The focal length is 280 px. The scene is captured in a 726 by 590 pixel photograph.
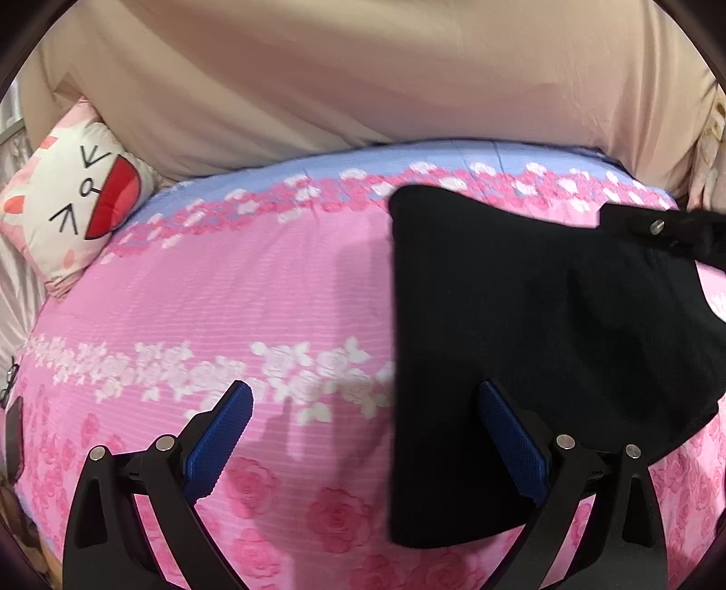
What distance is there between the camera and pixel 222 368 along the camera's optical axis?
190mm

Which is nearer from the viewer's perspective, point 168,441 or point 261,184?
point 168,441

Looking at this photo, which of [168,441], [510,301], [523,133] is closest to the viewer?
[168,441]

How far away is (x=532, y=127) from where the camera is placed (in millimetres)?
337

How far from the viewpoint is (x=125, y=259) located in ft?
1.107

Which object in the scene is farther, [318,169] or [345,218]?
[318,169]

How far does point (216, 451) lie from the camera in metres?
0.076

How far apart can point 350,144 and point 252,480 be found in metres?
0.480

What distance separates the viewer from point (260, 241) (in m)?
0.296

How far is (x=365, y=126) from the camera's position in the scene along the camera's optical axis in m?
0.383

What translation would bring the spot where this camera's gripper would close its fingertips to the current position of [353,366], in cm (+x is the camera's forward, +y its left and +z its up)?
(5.1, 0.7, -0.6)

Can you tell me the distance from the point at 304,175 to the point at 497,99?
1.053 ft

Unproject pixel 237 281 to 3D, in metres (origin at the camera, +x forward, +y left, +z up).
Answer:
(0.255, 0.124, 0.023)

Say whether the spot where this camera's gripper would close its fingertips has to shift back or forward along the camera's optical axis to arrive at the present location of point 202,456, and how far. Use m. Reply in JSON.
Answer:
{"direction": "back", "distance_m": 0.065}

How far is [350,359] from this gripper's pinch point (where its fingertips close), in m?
0.055

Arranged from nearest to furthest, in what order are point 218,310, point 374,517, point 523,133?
point 374,517, point 218,310, point 523,133

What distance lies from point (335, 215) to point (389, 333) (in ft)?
0.570

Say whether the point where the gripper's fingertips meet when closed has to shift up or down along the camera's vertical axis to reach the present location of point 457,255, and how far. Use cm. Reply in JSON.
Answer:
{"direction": "up", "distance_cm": 6.4}

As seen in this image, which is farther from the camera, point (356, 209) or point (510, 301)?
point (356, 209)

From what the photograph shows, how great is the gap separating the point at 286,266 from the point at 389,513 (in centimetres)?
22.2

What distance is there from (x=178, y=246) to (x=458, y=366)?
38.0cm

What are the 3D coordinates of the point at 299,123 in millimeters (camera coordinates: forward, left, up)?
(381, 106, 294)

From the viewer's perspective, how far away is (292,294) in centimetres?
23.3

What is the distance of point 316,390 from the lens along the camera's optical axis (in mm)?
173

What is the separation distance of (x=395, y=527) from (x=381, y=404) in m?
0.075

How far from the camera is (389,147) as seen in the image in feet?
1.399

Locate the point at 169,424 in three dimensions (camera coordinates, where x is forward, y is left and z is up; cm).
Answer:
(15.9, 14.5, -9.0)
